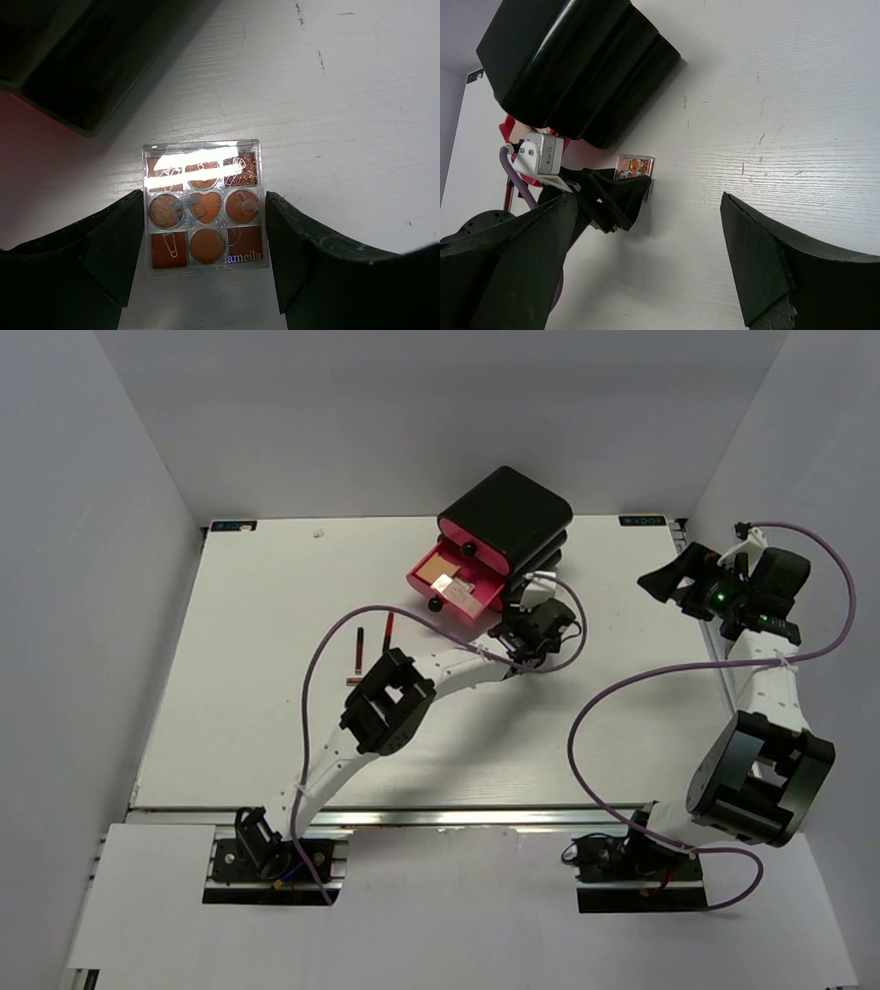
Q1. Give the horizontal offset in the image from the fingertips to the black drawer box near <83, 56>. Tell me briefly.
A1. From here, 4.1 centimeters left.

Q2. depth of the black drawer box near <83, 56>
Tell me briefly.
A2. About 9.4 centimeters from the camera.

